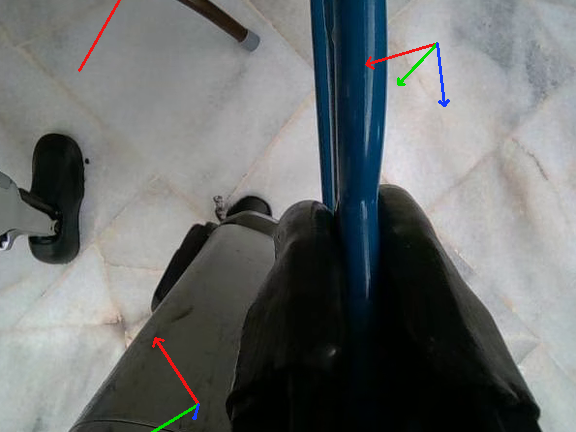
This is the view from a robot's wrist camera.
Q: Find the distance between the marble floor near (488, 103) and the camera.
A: 0.618 m
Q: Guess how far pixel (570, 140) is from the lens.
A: 0.637 m
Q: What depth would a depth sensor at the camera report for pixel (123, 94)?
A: 0.576 m
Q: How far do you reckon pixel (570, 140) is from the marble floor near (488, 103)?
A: 0.161 m
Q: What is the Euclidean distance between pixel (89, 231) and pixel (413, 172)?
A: 0.511 m
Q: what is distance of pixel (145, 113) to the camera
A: 0.580 m
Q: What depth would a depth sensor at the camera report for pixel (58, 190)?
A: 0.563 m
